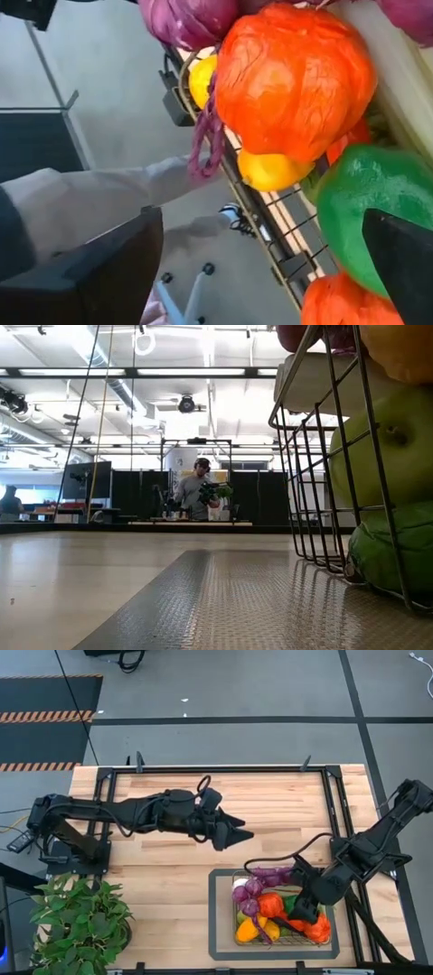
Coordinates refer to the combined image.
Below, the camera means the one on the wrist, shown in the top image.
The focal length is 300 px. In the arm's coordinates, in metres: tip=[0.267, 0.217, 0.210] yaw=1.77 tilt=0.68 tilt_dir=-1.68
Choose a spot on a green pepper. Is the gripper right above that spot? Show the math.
Green pepper: pixel (366, 185)
Going straight down, the gripper lands at: (314, 197)
Gap right in the image ~ 0.023 m
Gap up in the image ~ 0.010 m
Image right, in the arm's axes = (cos(yaw), sin(yaw)) = (cos(1.77), sin(1.77)) = (-0.198, 0.980)
Image up, in the arm's axes = (-sin(yaw), cos(yaw)) = (-0.980, -0.198)
Move = gap right * image right + gap up * image up = 0.023 * (-0.198, 0.980) + 0.010 * (-0.980, -0.198) = (-0.014, 0.021) m
Goal = tip + move = (0.267, 0.217) + (-0.014, 0.021) = (0.253, 0.238) m
Distance to move = sqrt((-0.014)**2 + 0.021**2) = 0.025 m
Lined up (within 0.02 m)? 0.025 >= 0.02, so no
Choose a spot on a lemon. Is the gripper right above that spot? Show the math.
Lemon: pixel (269, 171)
Going straight down, the gripper lands at: (314, 197)
Gap right in the image ~ -0.059 m
Gap up in the image ~ -0.001 m
Image right, in the arm's axes = (cos(yaw), sin(yaw)) = (cos(1.77), sin(1.77)) = (-0.198, 0.980)
Image up, in the arm's axes = (-sin(yaw), cos(yaw)) = (-0.980, -0.198)
Move = gap right * image right + gap up * image up = -0.059 * (-0.198, 0.980) + (-0.001) * (-0.980, -0.198) = (0.013, -0.058) m
Goal = tip + move = (0.267, 0.217) + (0.013, -0.058) = (0.280, 0.159) m
Distance to move = sqrt(0.013**2 + (-0.058)**2) = 0.059 m
Lined up (within 0.02 m)? 0.059 >= 0.02, so no
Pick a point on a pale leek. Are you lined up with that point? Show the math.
Pale leek: pixel (426, 93)
Going straight down, the gripper lands at: (314, 197)
Gap right in the image ~ 0.038 m
Gap up in the image ~ 0.047 m
Image right, in the arm's axes = (cos(yaw), sin(yaw)) = (cos(1.77), sin(1.77)) = (-0.198, 0.980)
Image up, in the arm's axes = (-sin(yaw), cos(yaw)) = (-0.980, -0.198)
Move = gap right * image right + gap up * image up = 0.038 * (-0.198, 0.980) + 0.047 * (-0.980, -0.198) = (-0.054, 0.028) m
Goal = tip + move = (0.267, 0.217) + (-0.054, 0.028) = (0.213, 0.245) m
Distance to move = sqrt((-0.054)**2 + 0.028**2) = 0.061 m
Lined up (within 0.02 m)? 0.061 >= 0.02, so no
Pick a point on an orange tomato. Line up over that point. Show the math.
Orange tomato: pixel (293, 79)
Going straight down, the gripper lands at: (314, 197)
Gap right in the image ~ -0.003 m
Gap up in the image ~ 0.052 m
Image right, in the arm's axes = (cos(yaw), sin(yaw)) = (cos(1.77), sin(1.77)) = (-0.198, 0.980)
Image up, in the arm's axes = (-sin(yaw), cos(yaw)) = (-0.980, -0.198)
Move = gap right * image right + gap up * image up = -0.003 * (-0.198, 0.980) + 0.052 * (-0.980, -0.198) = (-0.050, -0.013) m
Goal = tip + move = (0.267, 0.217) + (-0.050, -0.013) = (0.217, 0.204) m
Distance to move = sqrt((-0.050)**2 + (-0.013)**2) = 0.052 m
Lined up before moving (within 0.02 m)? 0.052 >= 0.02, so no
